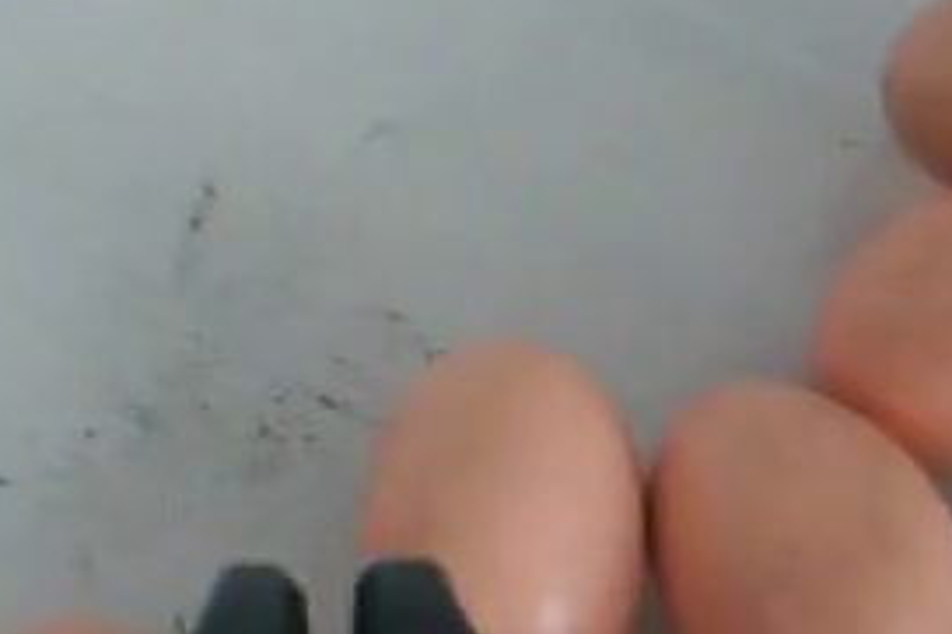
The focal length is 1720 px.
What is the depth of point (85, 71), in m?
0.339
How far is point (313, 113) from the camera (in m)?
0.332
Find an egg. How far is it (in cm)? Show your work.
Pixel: (512, 502)
Edges: (411, 395), (631, 616)
Apparent size = √((631 - 411)² + (616 - 395)²) = 312 px
True size ≈ 4.5 cm
Depth = focal length · true size / apparent size = 1720 · 4.5 / 312 = 24.8 cm
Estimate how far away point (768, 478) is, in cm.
24.7
